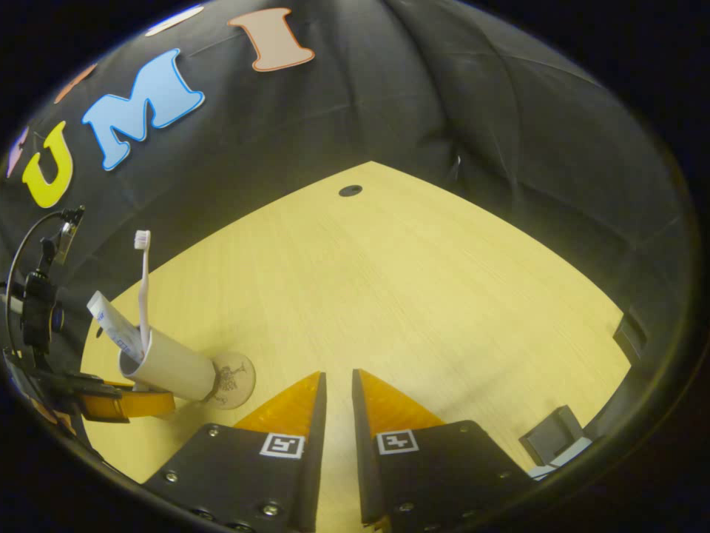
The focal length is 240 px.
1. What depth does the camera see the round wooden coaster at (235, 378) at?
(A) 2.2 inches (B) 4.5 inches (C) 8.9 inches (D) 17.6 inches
(C)
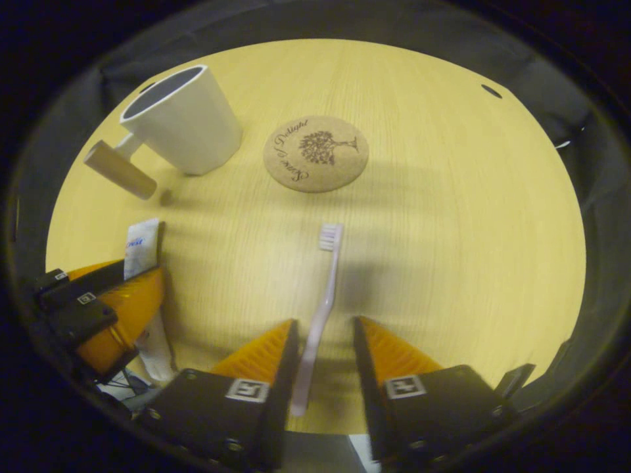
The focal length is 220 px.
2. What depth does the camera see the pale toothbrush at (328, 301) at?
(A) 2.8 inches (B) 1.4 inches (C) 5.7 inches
(C)
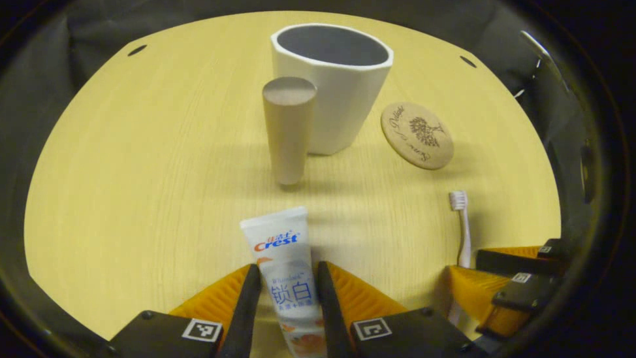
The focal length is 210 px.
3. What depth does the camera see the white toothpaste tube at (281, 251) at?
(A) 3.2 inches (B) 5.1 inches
(B)
